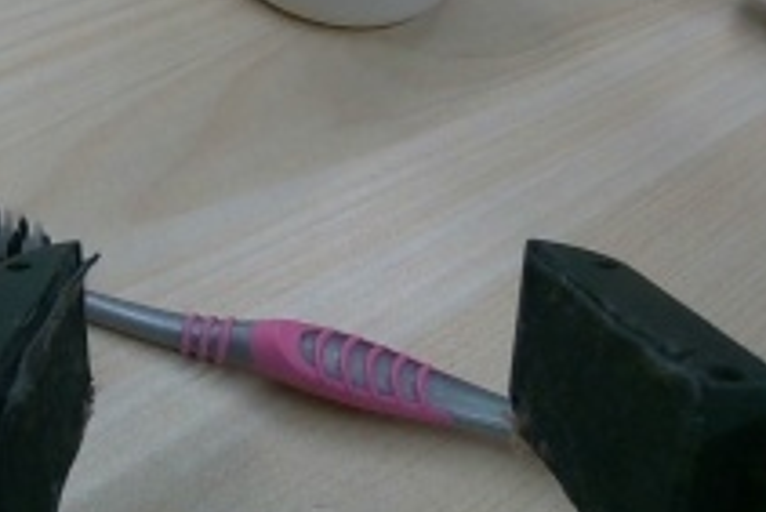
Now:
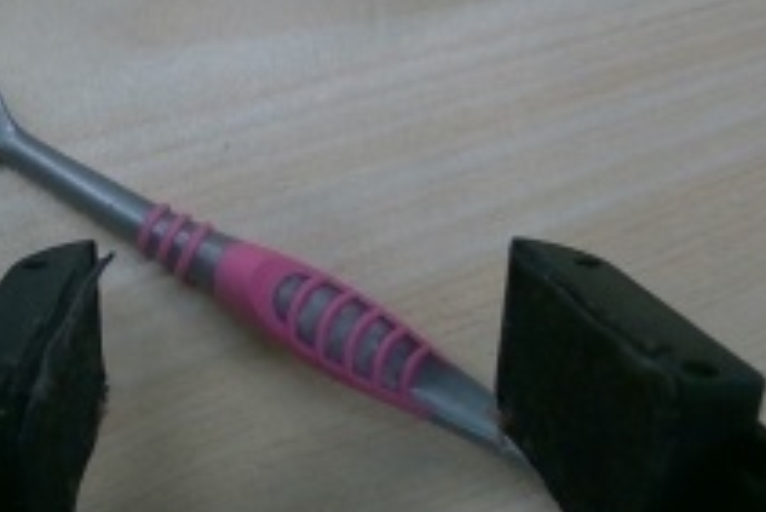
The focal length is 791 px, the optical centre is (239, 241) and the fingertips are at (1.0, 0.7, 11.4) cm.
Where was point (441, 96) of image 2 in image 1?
[375, 210]
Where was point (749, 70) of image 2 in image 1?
[582, 155]
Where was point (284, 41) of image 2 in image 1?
[250, 198]
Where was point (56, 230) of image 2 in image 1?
[112, 357]
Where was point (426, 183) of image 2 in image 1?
[386, 269]
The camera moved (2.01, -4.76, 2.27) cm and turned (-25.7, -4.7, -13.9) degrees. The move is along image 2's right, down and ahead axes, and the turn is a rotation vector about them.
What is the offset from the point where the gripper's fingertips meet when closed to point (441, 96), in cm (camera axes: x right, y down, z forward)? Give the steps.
Match in image 1: (375, 210)
Lens distortion: small
Corrected for the turn = (375, 210) rotated by (25.7, 4.7, 13.9) degrees = (515, -129)
Disparity in y = -129 - 96 = -225 px
Pixels from centre = -129 - 241 = -370 px
Depth = (focal length * move down - pixels from centre * move ahead) / disparity = (791 * (-4.76) - (-370) * 2.27) / (-225) = (-3765.16 - (-839.9)) / (-225) = -2925.26 / (-225) = 13.0 cm
Right of the camera = (x - centre x) * depth / focal length = (441 - 239) * 13.0 / 791 = 3.3 cm
Down from the camera = (y - centre y) * depth / focal length = (96 - 241) * 13.0 / 791 = -2.4 cm
Offset = (right, down, depth) - fingertips = (3.3, -2.4, 13.0) - (1.0, 0.7, 11.4) = (2.3, -3.1, 1.6) cm
Is that point where the fingertips would close? no
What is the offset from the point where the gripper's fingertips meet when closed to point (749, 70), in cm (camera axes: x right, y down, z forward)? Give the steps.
Match in image 1: (582, 155)
Lens distortion: small
Corrected for the turn = (582, 155) rotated by (25.7, 4.7, 13.9) degrees = (780, -141)
Disparity in y = -141 - 70 = -211 px
Pixels from centre = -141 - 241 = -382 px
Depth = (focal length * move down - pixels from centre * move ahead) / disparity = (791 * (-4.76) - (-382) * 2.27) / (-211) = (-3765.16 - (-867.14)) / (-211) = -2898.02 / (-211) = 13.7 cm
Right of the camera = (x - centre x) * depth / focal length = (749 - 239) * 13.7 / 791 = 8.8 cm
Down from the camera = (y - centre y) * depth / focal length = (70 - 241) * 13.7 / 791 = -3.0 cm
Offset = (right, down, depth) - fingertips = (8.8, -3.0, 13.7) - (1.0, 0.7, 11.4) = (7.8, -3.7, 2.3) cm
Is that point where the fingertips would close? no
